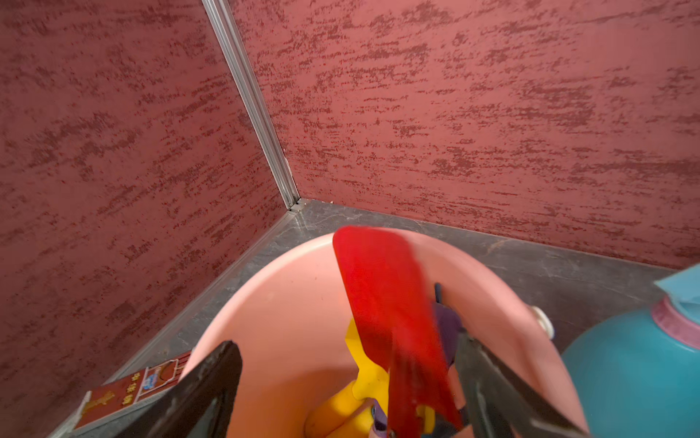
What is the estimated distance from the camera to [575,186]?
34.4 centimetres

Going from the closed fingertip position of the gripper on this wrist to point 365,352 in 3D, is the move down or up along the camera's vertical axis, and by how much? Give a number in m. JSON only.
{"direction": "down", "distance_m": 0.051}

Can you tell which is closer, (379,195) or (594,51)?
(594,51)

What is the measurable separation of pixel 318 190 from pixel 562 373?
0.58m

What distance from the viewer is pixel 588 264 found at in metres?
0.35

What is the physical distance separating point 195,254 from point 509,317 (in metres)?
0.56

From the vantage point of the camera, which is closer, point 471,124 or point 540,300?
point 540,300

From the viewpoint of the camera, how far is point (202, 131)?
499mm

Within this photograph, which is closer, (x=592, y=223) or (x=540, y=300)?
(x=540, y=300)

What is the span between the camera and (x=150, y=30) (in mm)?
408

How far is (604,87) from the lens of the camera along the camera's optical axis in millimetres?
274

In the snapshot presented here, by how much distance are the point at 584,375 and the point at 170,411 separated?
29.0 cm

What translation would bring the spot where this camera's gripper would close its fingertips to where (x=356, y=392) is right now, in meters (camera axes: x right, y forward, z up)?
(0.008, 0.115, -0.091)

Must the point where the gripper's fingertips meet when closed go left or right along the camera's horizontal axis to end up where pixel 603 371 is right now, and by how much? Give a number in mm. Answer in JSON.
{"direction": "right", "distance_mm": 196}

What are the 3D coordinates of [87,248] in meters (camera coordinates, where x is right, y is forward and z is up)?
(-0.405, 0.384, -0.051)

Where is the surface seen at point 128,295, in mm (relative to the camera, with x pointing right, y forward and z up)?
(-387, 436, -134)

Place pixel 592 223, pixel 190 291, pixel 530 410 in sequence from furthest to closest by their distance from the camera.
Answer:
pixel 190 291
pixel 592 223
pixel 530 410

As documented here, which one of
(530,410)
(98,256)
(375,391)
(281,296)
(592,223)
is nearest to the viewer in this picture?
(530,410)

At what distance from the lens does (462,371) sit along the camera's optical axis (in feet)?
0.31

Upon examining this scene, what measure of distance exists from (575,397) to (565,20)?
336 millimetres

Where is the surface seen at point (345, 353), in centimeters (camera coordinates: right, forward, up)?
(0.0, 27.7, -14.7)

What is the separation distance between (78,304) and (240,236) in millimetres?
285

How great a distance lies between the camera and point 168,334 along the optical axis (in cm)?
43.6

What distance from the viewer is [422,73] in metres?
0.36

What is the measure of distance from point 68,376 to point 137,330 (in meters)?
0.09

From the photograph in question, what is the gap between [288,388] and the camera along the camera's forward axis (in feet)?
0.73

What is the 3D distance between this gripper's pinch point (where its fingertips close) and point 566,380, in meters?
0.10
